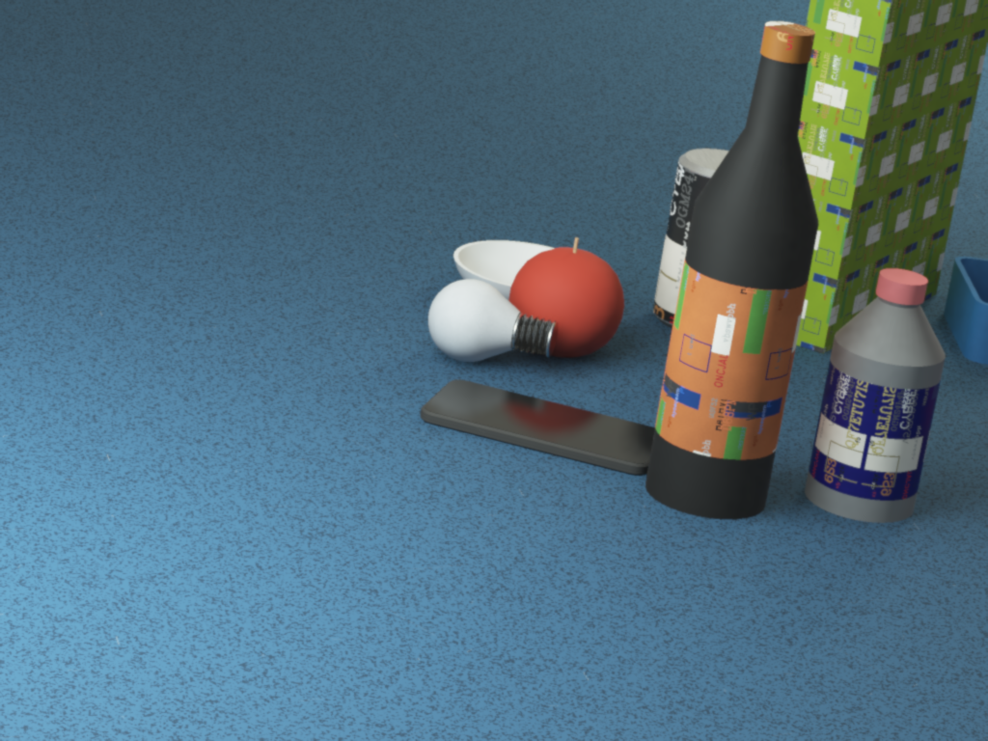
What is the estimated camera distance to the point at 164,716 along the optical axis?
1616 millimetres

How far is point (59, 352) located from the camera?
2.08 m

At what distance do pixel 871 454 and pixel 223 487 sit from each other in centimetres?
40.3

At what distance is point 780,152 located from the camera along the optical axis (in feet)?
6.28

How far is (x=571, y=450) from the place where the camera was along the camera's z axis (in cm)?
202.7

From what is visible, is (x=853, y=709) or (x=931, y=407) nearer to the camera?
(x=853, y=709)

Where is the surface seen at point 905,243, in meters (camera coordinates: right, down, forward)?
(0.304, -0.094, 2.376)

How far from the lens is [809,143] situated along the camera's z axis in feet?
7.43

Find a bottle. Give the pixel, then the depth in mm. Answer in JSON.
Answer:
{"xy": [740, 303], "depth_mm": 1925}

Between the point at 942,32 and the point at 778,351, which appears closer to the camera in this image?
the point at 778,351

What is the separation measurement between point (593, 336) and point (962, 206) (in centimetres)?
63.6

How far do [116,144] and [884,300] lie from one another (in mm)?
774

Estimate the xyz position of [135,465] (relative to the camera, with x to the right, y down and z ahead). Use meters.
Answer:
(-0.213, 0.057, 1.917)

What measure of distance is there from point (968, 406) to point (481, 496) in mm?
444

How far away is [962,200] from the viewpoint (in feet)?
8.97

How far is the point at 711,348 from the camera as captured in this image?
1.94m

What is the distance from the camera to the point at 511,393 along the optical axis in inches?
82.85

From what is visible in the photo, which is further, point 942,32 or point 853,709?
point 942,32
